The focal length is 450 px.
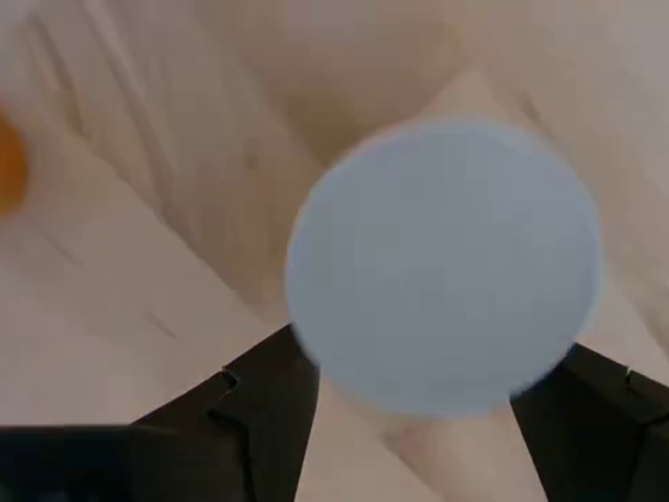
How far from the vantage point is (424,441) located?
0.145 meters

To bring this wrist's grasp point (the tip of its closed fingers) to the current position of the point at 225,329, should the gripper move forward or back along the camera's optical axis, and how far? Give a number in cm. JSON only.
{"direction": "forward", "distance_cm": 2.9}

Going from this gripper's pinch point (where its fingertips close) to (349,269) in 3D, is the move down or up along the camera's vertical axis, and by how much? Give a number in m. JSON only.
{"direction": "up", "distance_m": 0.017}

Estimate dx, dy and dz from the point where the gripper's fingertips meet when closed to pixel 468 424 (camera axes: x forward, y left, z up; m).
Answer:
(0.035, -0.024, -0.037)

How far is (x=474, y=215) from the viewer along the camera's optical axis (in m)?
0.056

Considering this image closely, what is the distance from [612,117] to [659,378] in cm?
8.4

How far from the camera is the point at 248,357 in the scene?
0.081 meters

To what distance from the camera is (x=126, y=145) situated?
0.404 feet

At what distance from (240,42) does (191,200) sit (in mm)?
43

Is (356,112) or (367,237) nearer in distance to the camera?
(367,237)

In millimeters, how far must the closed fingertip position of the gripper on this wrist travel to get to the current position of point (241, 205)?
58

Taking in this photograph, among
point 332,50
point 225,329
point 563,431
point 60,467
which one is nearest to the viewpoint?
point 60,467

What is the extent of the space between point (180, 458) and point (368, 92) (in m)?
0.096

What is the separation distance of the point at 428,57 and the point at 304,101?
0.033 metres

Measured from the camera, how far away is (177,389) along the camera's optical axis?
144 mm

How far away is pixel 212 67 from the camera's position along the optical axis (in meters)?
0.116

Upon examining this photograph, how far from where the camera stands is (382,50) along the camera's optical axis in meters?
0.112

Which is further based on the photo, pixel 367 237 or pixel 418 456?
pixel 418 456

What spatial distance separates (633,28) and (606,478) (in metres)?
0.105

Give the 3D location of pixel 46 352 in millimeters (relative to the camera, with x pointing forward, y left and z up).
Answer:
(142, 86, -30)

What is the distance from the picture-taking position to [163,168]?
0.124 m

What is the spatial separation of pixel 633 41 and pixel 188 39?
111 millimetres

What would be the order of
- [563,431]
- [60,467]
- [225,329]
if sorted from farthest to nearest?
[225,329]
[563,431]
[60,467]

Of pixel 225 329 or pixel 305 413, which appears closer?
pixel 305 413

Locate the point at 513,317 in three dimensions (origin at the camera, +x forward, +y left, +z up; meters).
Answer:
(0.059, -0.024, -0.009)

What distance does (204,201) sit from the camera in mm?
126

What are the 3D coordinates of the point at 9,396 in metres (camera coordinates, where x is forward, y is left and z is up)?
(0.148, 0.100, -0.045)
